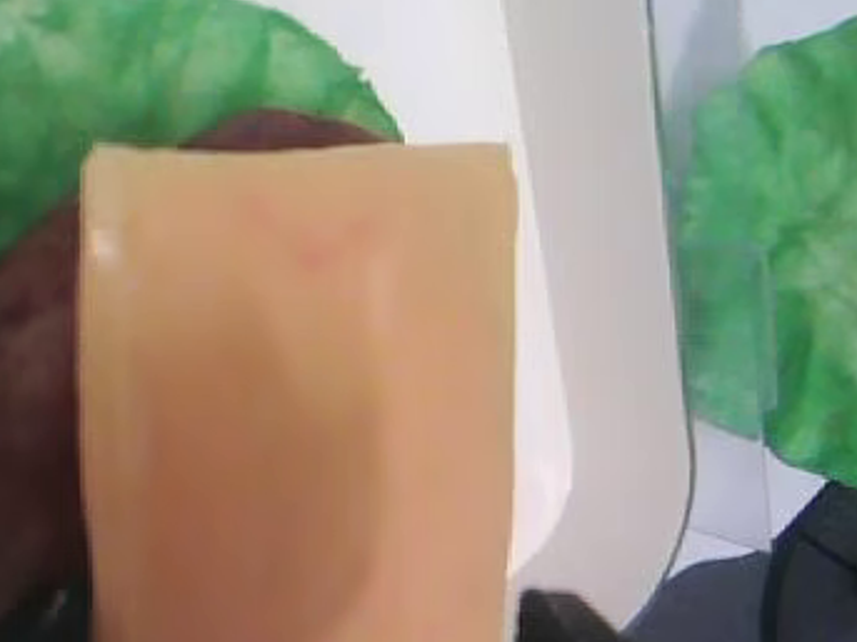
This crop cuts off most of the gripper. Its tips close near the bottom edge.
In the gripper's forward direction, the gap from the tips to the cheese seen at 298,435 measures 1.7 cm.
